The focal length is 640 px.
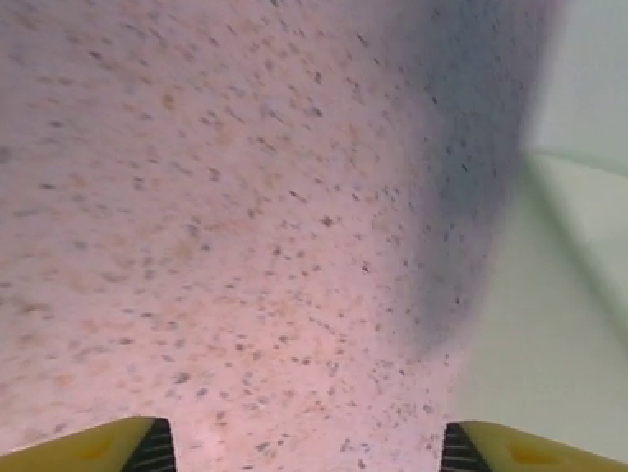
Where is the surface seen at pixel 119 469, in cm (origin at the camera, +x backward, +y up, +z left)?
(-7.4, -2.7, 2.2)

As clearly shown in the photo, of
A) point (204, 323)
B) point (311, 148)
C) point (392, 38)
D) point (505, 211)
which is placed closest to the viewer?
point (204, 323)

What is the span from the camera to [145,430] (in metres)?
0.084

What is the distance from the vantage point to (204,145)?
186mm

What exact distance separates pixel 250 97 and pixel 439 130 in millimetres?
90

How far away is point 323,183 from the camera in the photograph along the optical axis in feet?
0.707

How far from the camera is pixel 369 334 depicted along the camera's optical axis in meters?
0.230

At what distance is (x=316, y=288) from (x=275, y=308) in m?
0.018

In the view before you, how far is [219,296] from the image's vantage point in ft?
0.625

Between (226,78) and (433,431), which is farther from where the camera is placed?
(433,431)

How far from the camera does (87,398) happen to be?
0.165m

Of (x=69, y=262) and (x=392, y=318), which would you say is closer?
(x=69, y=262)

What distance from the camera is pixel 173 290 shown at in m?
0.180

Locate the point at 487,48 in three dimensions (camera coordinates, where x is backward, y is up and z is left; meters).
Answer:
(-0.275, 0.081, -0.075)

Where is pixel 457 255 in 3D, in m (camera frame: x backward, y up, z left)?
(-0.263, -0.008, -0.058)

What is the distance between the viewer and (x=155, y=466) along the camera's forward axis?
0.290ft

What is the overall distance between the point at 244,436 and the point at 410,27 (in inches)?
6.27

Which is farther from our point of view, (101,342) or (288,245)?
(288,245)

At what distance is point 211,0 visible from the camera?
0.612 feet

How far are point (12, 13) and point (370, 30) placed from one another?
0.124 metres

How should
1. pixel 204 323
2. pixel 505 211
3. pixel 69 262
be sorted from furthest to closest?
pixel 505 211
pixel 204 323
pixel 69 262

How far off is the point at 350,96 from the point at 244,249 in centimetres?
6.9
